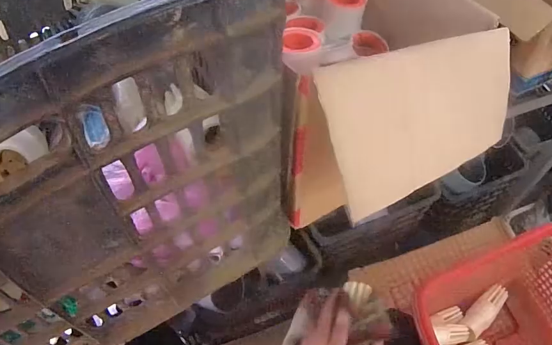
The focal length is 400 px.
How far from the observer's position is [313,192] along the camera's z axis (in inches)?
14.37

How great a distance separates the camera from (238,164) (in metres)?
0.268

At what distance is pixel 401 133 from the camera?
11.56 inches

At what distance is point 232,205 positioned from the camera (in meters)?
0.299

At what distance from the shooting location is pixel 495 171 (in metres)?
1.010

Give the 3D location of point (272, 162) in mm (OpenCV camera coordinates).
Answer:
(-3, -7, 293)

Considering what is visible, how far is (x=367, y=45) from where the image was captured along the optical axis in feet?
1.541

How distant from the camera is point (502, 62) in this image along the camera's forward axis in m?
0.330

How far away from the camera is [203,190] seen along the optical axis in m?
0.263

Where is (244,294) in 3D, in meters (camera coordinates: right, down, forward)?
(-0.076, 0.275, 0.867)

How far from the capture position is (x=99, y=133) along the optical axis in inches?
7.35
